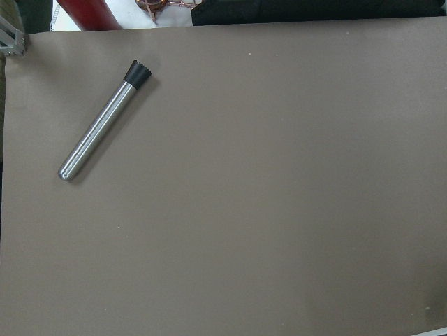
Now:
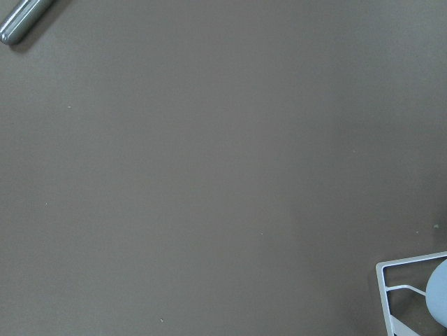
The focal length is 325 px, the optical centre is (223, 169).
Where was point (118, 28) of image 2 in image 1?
[153, 159]
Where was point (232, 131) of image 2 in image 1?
[250, 239]
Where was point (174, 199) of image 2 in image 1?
[207, 299]
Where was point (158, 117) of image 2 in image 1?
[189, 231]
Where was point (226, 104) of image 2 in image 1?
[244, 217]
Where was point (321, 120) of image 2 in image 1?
[323, 225]
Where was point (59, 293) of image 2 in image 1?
out of view
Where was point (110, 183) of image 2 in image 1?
[154, 288]
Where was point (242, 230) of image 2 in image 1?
[265, 323]
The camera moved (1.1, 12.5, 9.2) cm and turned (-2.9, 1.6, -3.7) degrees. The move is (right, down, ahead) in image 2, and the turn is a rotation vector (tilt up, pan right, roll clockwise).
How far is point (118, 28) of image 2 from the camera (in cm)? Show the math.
Match in image 1: (153, 159)
Lens distortion: small
Without the rotation = (153, 159) rotated by (2.9, -1.6, 3.7) degrees = (145, 138)
Disparity in y = 138 - 28 = 110 px
Pixels from centre = 138 - 169 = -31 px
Depth = (focal length * move down - pixels from centre * move ahead) / disparity = (325 * 12.5 - (-31) * 9.2) / 110 = (4062.5 - (-285.2)) / 110 = 4347.7 / 110 = 39.5 cm
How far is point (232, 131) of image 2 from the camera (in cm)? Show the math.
Match in image 1: (250, 239)
Lens distortion: small
Without the rotation = (250, 239) rotated by (2.9, -1.6, 3.7) degrees = (237, 223)
Disparity in y = 223 - 131 = 92 px
Pixels from centre = 223 - 169 = 54 px
Depth = (focal length * move down - pixels from centre * move ahead) / disparity = (325 * 12.5 - 54 * 9.2) / 92 = (4062.5 - 496.8) / 92 = 3565.7 / 92 = 38.8 cm
